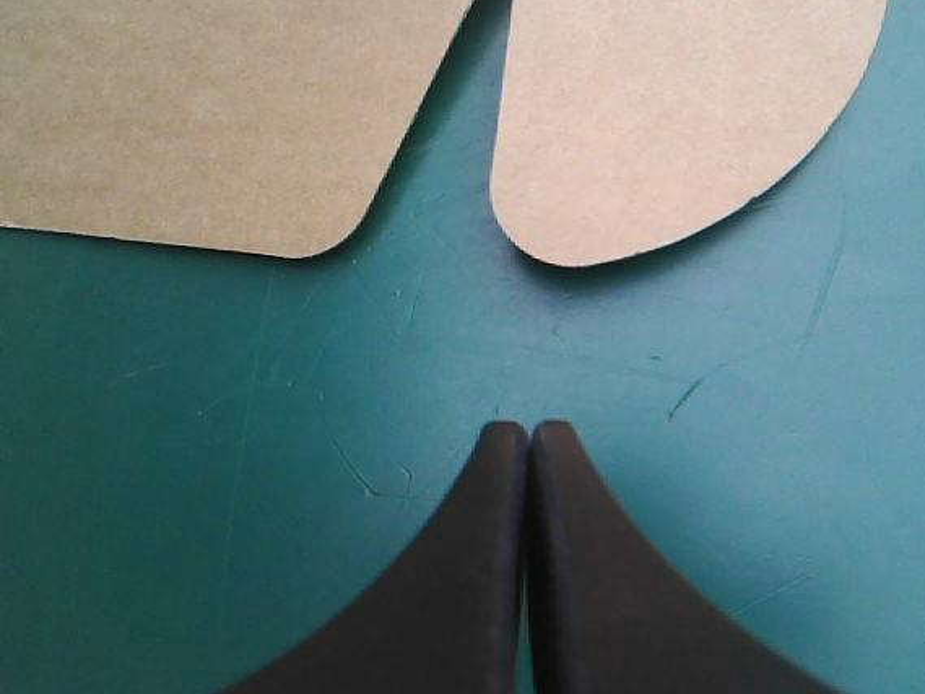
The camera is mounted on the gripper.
As the gripper's camera sees it, which way, up or down, to aim at the rounded ear at pixel 688,52?
(A) down
(B) up
Answer: B
Moving forward 20cm along where it's aimed, does the hand stay short of the rounded ear at pixel 688,52?
(A) No
(B) Yes
Answer: A
is the gripper right of the rounded ear at pixel 688,52
(A) Yes
(B) No
Answer: B
